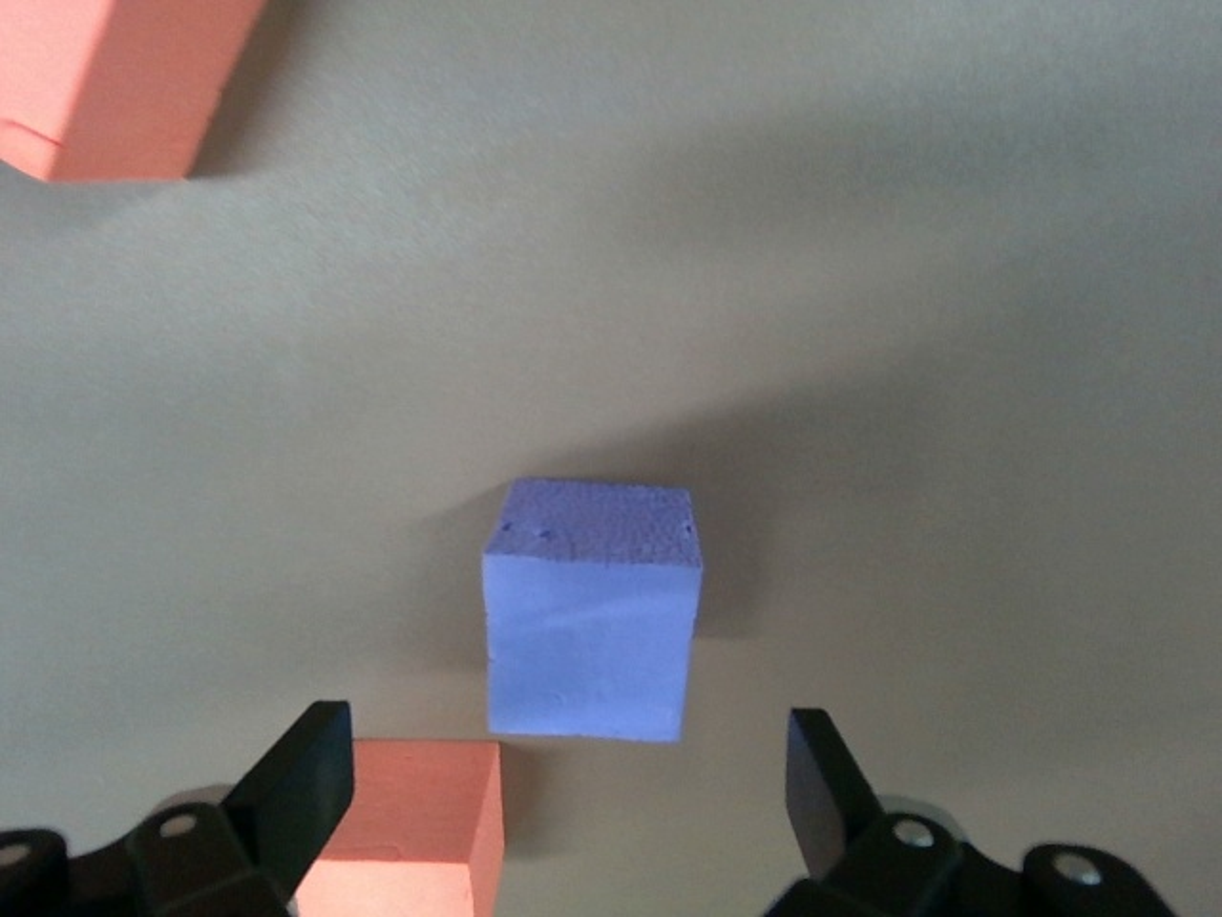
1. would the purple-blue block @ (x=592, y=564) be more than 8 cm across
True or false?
false
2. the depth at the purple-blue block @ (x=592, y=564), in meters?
about 0.205 m
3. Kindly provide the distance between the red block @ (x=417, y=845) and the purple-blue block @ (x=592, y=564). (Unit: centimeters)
about 13.1 cm
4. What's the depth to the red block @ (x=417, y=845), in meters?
about 0.255 m
